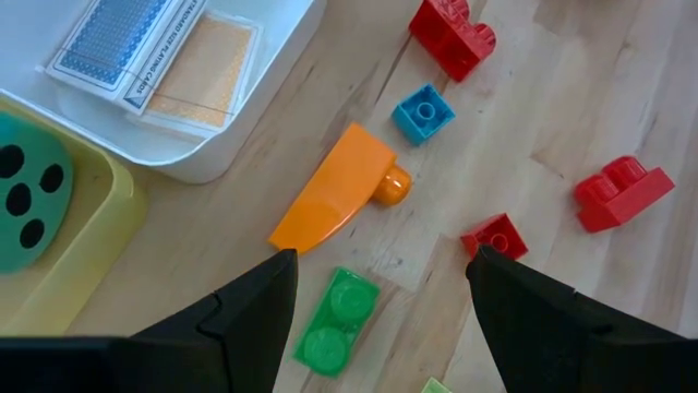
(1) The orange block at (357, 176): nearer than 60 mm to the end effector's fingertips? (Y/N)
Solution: N
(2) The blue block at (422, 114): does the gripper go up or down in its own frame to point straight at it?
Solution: up
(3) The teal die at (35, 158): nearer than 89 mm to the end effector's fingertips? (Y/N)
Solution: N
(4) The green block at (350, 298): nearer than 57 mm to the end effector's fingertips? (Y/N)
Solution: N
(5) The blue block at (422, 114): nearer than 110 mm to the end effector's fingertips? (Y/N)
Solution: N
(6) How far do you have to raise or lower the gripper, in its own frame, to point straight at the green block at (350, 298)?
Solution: down: 72 mm
